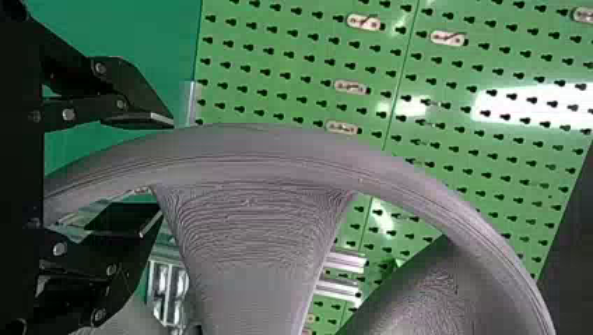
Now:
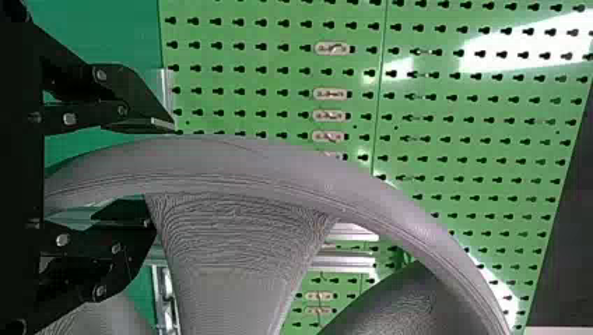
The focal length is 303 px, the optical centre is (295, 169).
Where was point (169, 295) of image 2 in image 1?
[161, 291]
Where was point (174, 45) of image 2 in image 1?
[207, 62]
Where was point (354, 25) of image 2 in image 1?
[373, 70]
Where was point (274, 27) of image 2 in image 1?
[300, 60]
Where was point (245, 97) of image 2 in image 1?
[263, 118]
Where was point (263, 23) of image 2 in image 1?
[291, 55]
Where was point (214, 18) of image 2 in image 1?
[247, 44]
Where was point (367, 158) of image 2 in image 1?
hidden
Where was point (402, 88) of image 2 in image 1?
[409, 132]
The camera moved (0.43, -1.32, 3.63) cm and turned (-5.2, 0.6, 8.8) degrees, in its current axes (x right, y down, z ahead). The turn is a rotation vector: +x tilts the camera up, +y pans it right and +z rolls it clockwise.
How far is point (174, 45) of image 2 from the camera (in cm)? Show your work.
Match in image 1: (207, 62)
Lens distortion: small
With the camera's turn undone = (207, 62) rotated by (5.2, -0.6, -8.8) degrees = (182, 45)
Parallax in x = 182 - 174 = 8 px, too small to triangulate
Depth by eye ≈ 69.0 cm
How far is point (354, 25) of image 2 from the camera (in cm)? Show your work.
Match in image 1: (373, 70)
Lens distortion: small
With the camera's turn undone = (373, 70) rotated by (5.2, -0.6, -8.8) degrees = (354, 28)
Parallax in y = 28 - 25 = 3 px, too small to triangulate
Depth by eye ≈ 69.2 cm
